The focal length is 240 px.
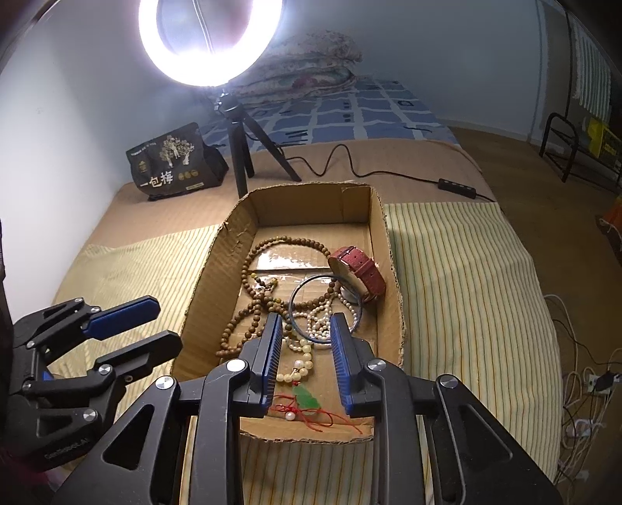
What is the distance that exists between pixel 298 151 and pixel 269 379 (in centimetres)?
49.6

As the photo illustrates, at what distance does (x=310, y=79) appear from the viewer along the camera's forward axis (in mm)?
833

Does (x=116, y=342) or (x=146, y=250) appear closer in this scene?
(x=116, y=342)

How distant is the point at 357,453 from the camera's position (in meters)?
0.145

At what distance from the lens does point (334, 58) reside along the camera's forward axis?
2.386ft

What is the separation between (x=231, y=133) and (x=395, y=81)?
49.52 inches

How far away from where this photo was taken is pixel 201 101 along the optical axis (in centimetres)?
91.4

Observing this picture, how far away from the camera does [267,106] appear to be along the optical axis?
894 mm

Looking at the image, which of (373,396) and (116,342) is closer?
(373,396)

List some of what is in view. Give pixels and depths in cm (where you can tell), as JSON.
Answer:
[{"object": "green pendant", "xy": [307, 400], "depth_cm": 17.8}, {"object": "inline switch", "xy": [458, 188], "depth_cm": 32.0}, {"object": "ring light", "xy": [212, 43]}, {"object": "pearls", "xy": [318, 323], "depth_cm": 22.5}, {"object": "small tripod", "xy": [238, 143], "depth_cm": 32.5}, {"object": "striped cloth", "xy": [458, 272], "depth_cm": 23.1}]

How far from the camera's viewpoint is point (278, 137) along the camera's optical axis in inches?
23.97

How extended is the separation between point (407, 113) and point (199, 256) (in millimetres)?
749

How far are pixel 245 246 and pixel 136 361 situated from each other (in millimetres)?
216

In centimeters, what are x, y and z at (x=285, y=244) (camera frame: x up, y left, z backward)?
(1.7, 2.6, -30.0)

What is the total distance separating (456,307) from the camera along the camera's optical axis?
0.687ft

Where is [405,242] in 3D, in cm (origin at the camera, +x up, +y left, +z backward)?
(1.8, -12.1, -27.4)

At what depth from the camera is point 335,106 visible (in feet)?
2.435

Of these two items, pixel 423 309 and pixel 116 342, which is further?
pixel 116 342
